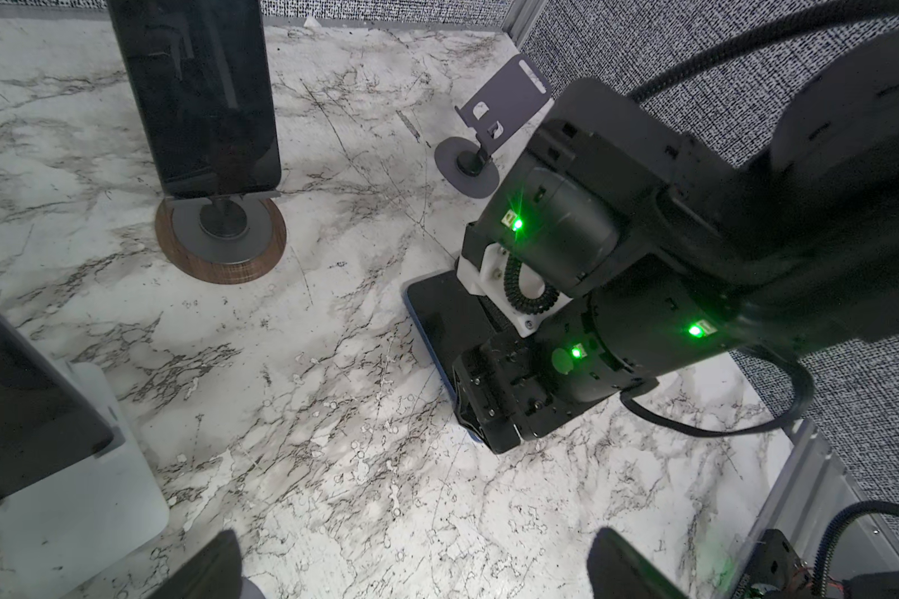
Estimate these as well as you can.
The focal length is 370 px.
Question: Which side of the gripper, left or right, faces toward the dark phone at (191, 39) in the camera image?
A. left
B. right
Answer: A.

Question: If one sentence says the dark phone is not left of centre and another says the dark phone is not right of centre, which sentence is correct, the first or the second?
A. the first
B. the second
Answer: B.

